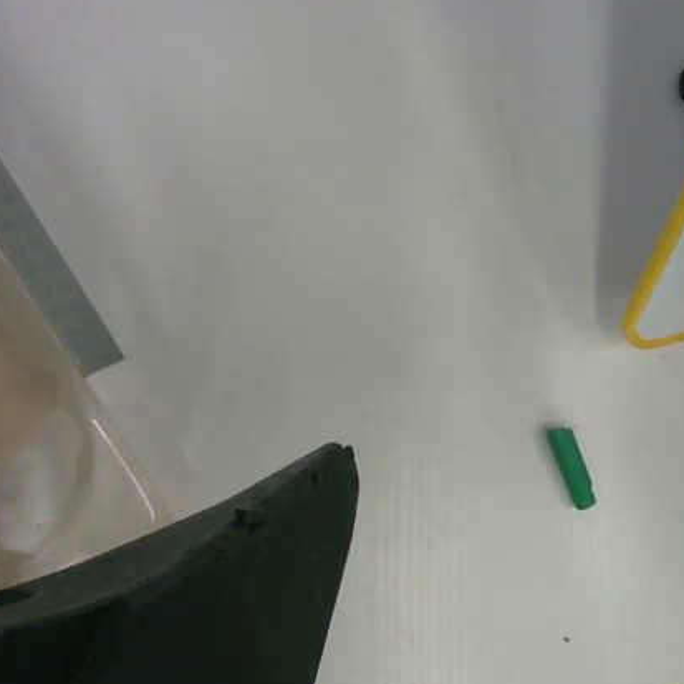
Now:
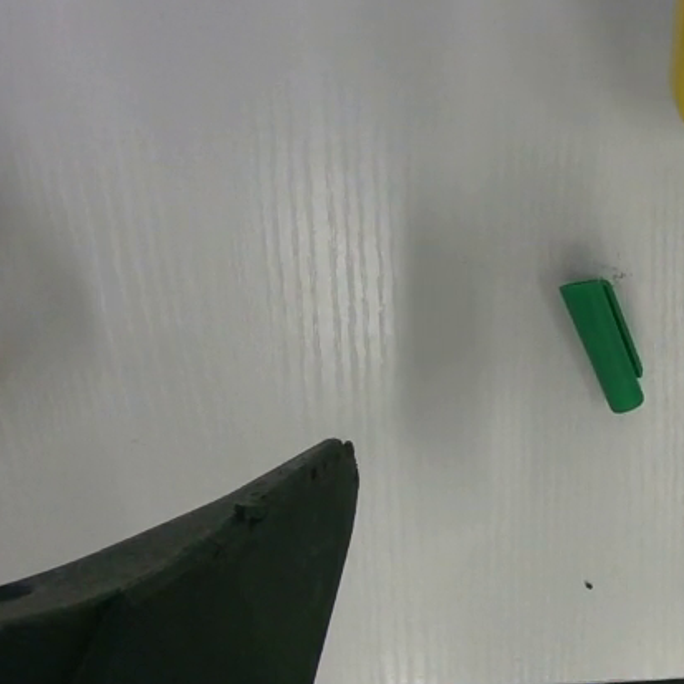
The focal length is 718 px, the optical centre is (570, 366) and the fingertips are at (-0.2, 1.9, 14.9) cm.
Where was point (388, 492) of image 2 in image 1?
[439, 589]
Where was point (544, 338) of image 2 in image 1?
[533, 466]
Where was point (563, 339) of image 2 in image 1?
[544, 465]
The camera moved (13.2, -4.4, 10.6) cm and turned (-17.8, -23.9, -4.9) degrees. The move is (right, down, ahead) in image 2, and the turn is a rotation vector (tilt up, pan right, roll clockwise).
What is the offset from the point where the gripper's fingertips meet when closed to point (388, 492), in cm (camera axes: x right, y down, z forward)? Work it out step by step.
In image 1: (439, 589)
Lens distortion: small
Corrected for the turn = (439, 589) rotated by (17.8, 23.9, 4.9) degrees = (736, 359)
Parallax in x = 736 - 388 = 348 px
Pixels from centre = 736 - 570 = 166 px
Depth = (focal length × move right - pixels from centre × move ahead) / parallax = (718 × 13.2 - 166 × 10.6) / 348 = (9477.6 - 1759.6) / 348 = 7718 / 348 = 22.2 cm
Right of the camera = (x - centre x) × depth / focal length = (388 - 570) × 22.2 / 718 = -5.6 cm
Down from the camera = (y - centre y) × depth / focal length = (492 - 366) × 22.2 / 718 = 3.9 cm
From the fingertips = (right, down, depth) - fingertips = (-5.6, 3.9, 22.2) - (-0.2, 1.9, 14.9) = (-5.4, 2.0, 7.3) cm
Between the fingers? no
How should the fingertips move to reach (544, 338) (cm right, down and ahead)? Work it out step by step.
In image 1: (533, 466)
Lens distortion: small
Corrected for the turn = (533, 466) rotated by (17.8, 23.9, 4.9) degrees = (849, 247)
Parallax in x = 849 - 544 = 305 px
Pixels from centre = 849 - 570 = 279 px
Depth = (focal length × move right - pixels from centre × move ahead) / parallax = (718 × 13.2 - 279 × 10.6) / 305 = (9477.6 - 2957.4) / 305 = 6520.2 / 305 = 21.4 cm
Right of the camera = (x - centre x) × depth / focal length = (544 - 570) × 21.4 / 718 = -0.8 cm
Down from the camera = (y - centre y) × depth / focal length = (338 - 366) × 21.4 / 718 = -0.8 cm
From the fingertips = (right, down, depth) - fingertips = (-0.8, -0.8, 21.4) - (-0.2, 1.9, 14.9) = (-0.6, -2.7, 6.5) cm
Between the fingers? no
